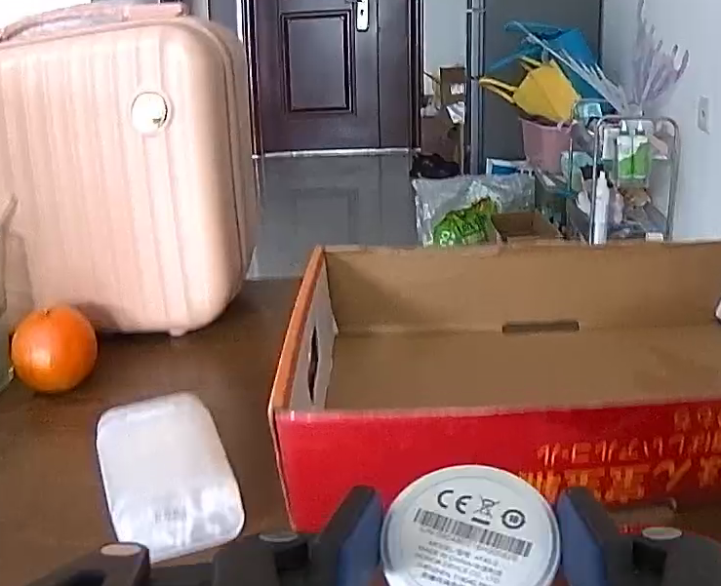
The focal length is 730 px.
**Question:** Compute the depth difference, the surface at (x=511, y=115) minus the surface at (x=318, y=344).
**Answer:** 246.1 centimetres more distance.

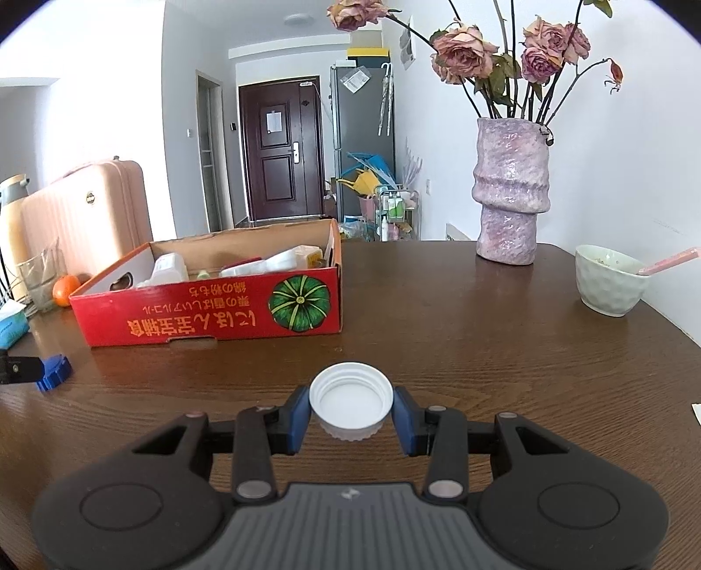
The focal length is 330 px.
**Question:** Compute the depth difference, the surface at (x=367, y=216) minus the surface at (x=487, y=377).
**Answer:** 230.5 centimetres more distance.

